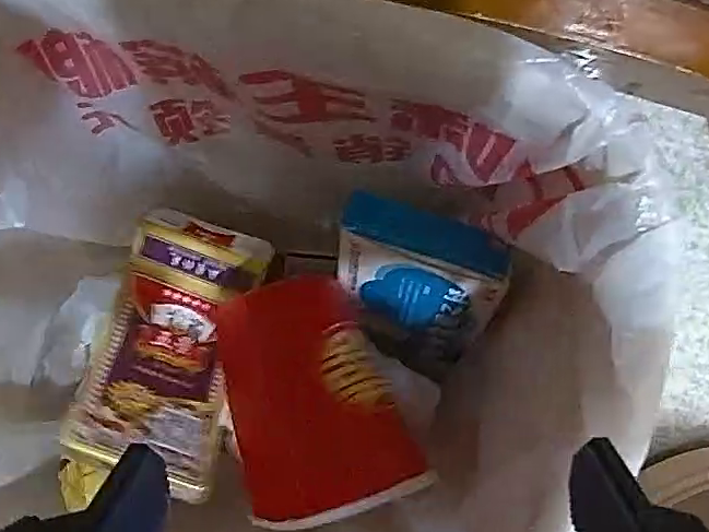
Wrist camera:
The camera sees the white plastic bag @ [37, 101] at a depth of 194 millimeters.
The camera sees the red paper cup @ [329, 450] at a depth of 217 millimeters.
In reality, the red paper cup @ [329, 450] is 54 millimeters wide.
The red paper cup @ [329, 450] and the white plastic bag @ [37, 101] are 150 millimeters apart.
Along its longest axis, the red paper cup @ [329, 450] measures 85 millimeters.
